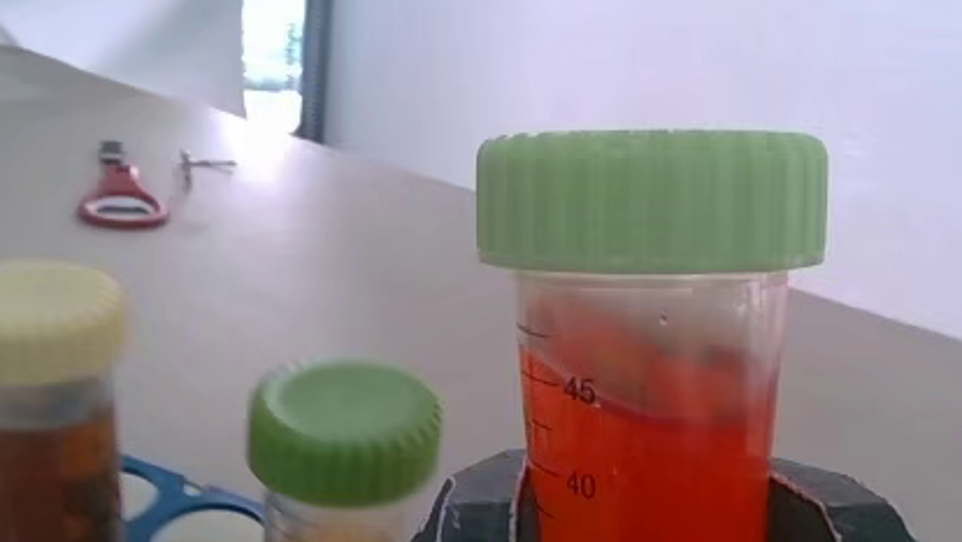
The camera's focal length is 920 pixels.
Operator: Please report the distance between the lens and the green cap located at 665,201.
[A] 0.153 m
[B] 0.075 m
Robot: B
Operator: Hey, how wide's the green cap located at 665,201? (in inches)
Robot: 0.4 in.
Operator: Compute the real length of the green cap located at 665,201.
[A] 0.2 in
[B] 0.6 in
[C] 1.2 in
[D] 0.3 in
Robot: C
